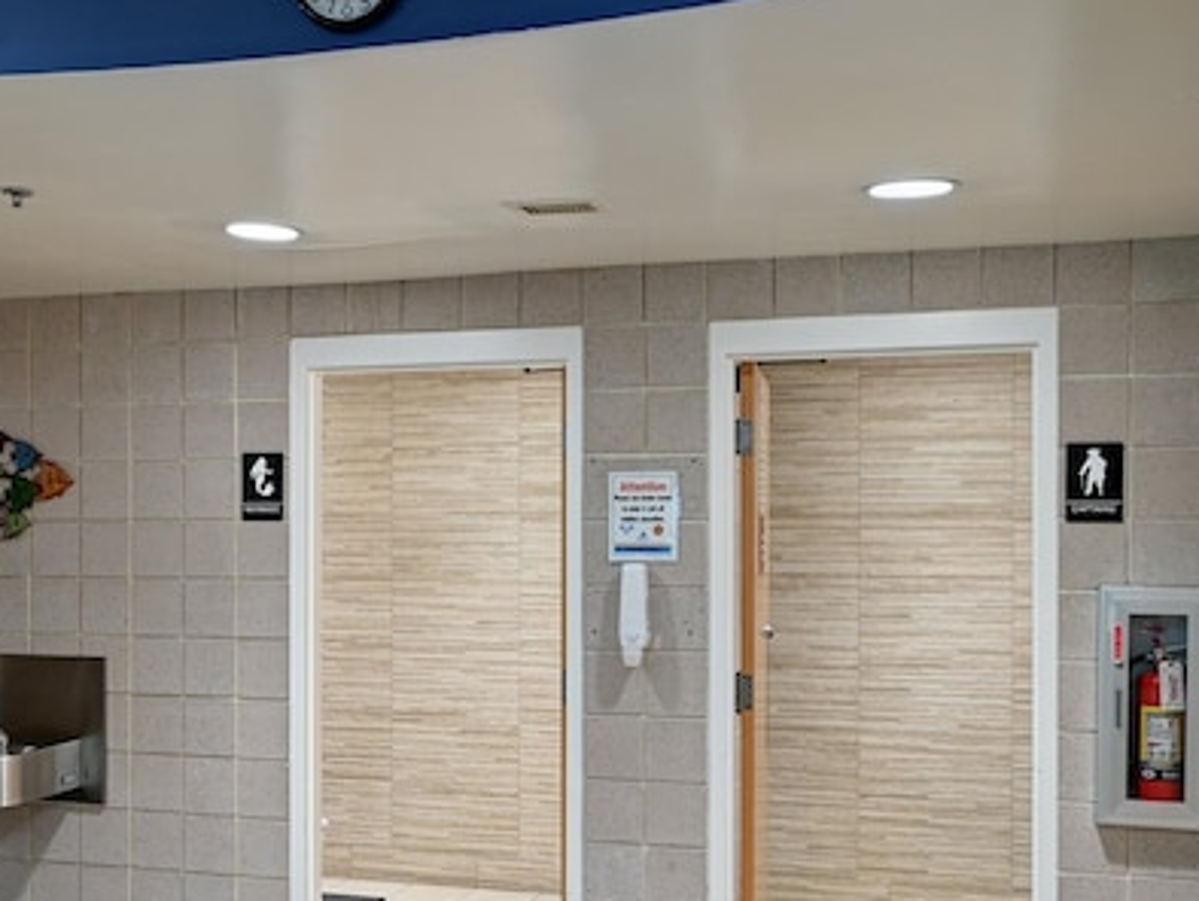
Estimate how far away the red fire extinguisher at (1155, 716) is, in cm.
415.2
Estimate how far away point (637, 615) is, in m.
4.56
